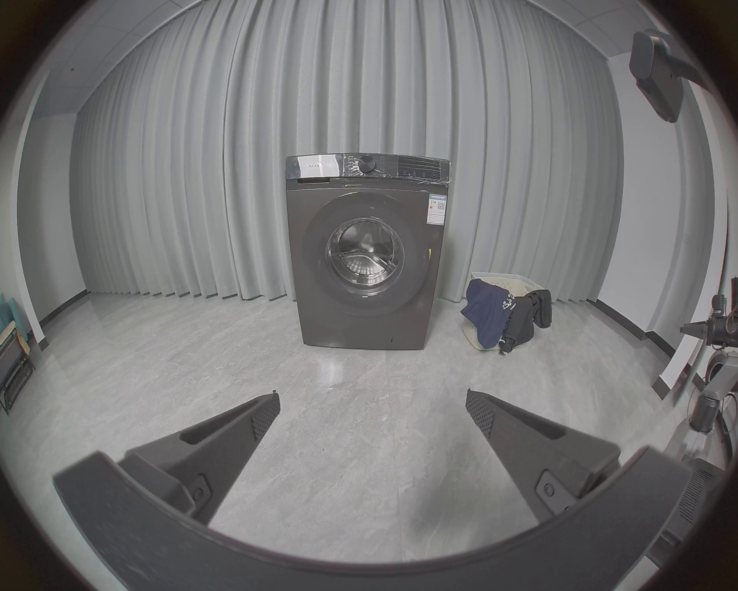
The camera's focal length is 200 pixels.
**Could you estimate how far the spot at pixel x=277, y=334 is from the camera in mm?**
1042

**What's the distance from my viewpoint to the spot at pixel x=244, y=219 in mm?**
1182

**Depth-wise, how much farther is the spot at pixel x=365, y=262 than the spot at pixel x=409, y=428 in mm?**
180

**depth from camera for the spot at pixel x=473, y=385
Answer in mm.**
756

